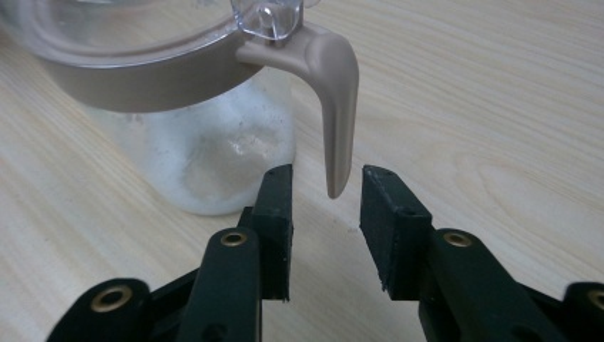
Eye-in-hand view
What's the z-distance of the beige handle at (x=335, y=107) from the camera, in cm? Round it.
Approximately 9 centimetres.

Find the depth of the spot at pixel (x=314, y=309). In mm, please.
Somewhere near 128 millimetres.

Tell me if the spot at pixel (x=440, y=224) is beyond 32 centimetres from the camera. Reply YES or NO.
NO

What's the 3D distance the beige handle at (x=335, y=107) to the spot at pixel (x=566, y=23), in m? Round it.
Roughly 0.25 metres.

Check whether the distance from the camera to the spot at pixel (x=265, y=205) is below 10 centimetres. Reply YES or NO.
YES

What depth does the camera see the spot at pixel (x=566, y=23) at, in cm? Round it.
It's about 22 centimetres away.

